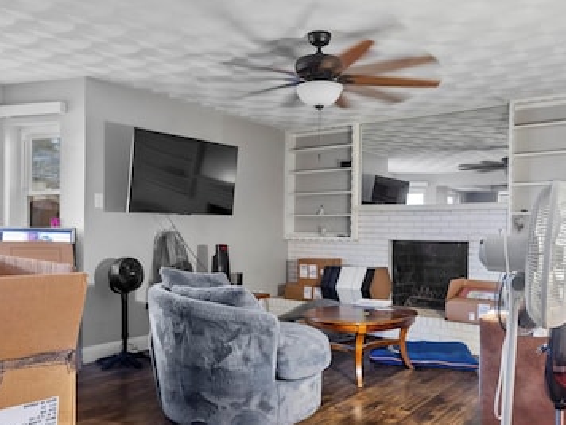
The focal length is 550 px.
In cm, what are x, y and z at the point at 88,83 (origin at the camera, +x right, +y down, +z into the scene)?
(-156, -104, 441)

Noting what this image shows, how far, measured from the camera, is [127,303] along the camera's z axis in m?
4.69

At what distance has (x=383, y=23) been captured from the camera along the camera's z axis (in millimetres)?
3063

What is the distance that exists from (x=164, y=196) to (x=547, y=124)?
11.3ft

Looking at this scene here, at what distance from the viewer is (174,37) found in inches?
134

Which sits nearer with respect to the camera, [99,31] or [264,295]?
[99,31]

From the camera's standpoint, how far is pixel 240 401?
115 inches

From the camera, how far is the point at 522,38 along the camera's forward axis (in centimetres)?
333

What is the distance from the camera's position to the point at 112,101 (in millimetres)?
4615

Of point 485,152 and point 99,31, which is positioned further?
point 485,152

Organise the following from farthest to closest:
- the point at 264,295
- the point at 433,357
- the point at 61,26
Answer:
the point at 264,295
the point at 433,357
the point at 61,26

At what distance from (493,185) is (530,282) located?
14.3 ft

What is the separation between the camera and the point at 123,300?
4439 mm

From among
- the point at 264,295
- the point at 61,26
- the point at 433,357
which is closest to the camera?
the point at 61,26

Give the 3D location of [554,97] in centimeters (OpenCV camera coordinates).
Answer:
(239, -101, 473)

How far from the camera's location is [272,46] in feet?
11.5

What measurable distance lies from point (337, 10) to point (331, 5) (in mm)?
71

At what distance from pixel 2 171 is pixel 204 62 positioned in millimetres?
2146

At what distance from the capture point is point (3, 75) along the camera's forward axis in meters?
4.42

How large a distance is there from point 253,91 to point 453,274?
2722 mm

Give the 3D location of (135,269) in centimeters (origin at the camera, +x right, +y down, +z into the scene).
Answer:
(-118, 46, 444)

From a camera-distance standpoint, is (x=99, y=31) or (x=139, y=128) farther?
(x=139, y=128)

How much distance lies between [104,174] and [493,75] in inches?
126
